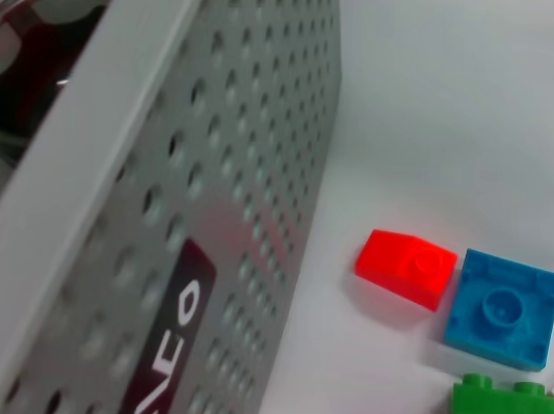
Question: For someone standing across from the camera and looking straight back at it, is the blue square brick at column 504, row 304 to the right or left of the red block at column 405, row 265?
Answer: Left

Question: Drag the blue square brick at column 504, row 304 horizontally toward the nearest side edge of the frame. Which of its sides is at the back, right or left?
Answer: Left

